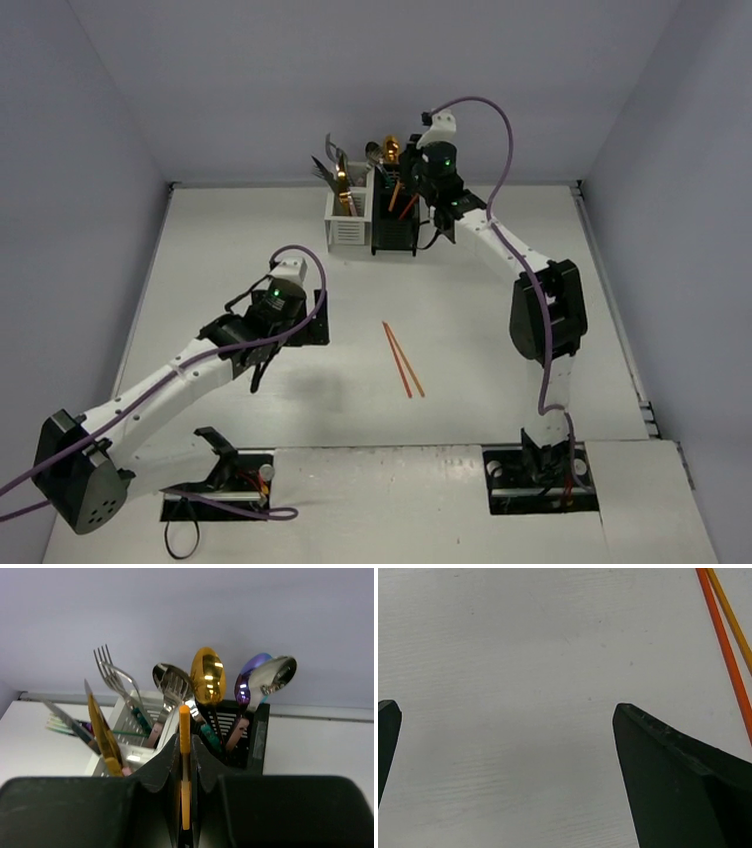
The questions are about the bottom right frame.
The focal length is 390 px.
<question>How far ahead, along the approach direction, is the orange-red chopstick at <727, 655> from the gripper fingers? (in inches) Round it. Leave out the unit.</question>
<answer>4</answer>
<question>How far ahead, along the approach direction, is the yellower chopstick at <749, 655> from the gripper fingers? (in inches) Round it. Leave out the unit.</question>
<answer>4</answer>
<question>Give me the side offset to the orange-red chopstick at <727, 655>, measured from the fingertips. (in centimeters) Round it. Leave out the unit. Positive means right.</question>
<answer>16</answer>
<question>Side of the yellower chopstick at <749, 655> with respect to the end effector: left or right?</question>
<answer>right</answer>
